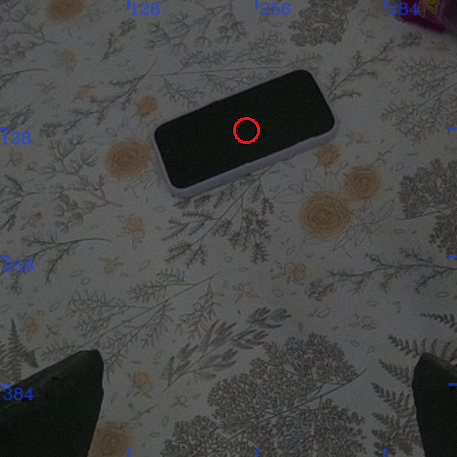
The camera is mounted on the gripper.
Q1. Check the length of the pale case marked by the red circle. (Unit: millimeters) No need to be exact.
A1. 150 mm, roughly.

